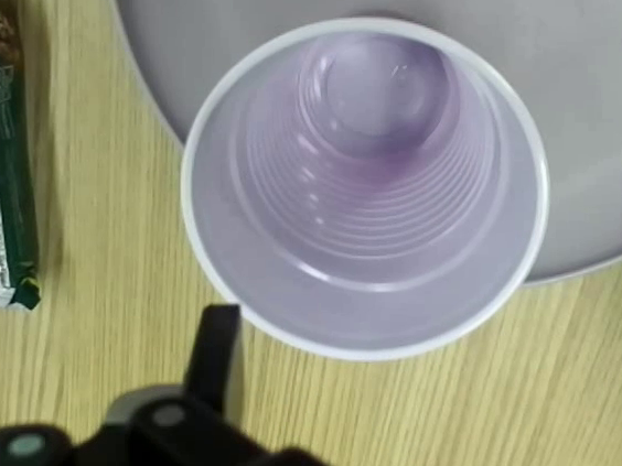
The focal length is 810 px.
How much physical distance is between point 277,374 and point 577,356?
5.18 inches

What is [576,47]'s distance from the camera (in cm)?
30.1

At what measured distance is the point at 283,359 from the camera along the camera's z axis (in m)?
0.362

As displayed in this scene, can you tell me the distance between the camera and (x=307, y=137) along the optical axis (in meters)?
0.312

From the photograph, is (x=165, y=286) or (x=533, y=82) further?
(x=165, y=286)

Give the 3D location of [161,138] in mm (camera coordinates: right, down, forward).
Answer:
(-60, -38, 327)

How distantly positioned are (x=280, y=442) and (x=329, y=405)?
0.099 ft

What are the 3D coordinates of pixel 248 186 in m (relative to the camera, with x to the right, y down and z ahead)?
(-0.019, -0.014, 0.242)

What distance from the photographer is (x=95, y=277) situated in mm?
352

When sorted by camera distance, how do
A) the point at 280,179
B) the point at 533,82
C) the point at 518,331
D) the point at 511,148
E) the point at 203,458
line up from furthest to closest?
the point at 518,331
the point at 533,82
the point at 280,179
the point at 511,148
the point at 203,458

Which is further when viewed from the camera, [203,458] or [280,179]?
[280,179]

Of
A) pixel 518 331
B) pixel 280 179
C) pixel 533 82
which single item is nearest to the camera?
pixel 280 179

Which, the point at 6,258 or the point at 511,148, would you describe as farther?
the point at 6,258

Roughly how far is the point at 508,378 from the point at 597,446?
0.054m

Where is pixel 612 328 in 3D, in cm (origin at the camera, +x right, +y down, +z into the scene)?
(12.8, 4.1, 34.3)

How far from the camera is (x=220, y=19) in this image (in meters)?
0.307

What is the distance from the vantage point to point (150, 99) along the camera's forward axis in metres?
0.306

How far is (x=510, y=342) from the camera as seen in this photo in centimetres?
34.9

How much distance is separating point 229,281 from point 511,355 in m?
0.182

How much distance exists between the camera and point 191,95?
0.312 m

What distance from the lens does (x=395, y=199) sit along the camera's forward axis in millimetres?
287

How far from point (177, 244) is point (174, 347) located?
50 mm

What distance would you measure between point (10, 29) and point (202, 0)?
0.072 metres
